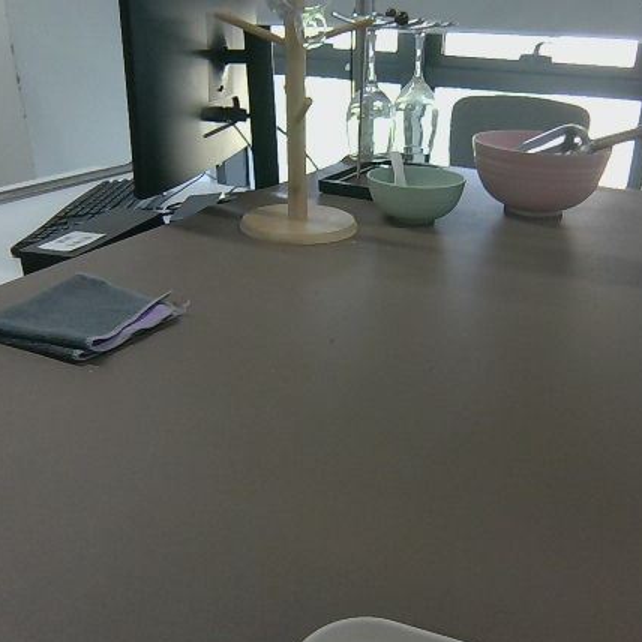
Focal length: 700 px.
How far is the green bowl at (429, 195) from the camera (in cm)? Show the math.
Real size ≈ 11.7 cm
Edge pixels: (372, 195), (461, 195)
Size in the image = 461 - 372 = 89 px
Depth = focal length × real size / size in the image = 700 × 11.7 / 89 = 92.0 cm
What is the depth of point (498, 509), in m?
0.406
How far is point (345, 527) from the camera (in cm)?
38.8
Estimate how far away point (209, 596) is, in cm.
33.9
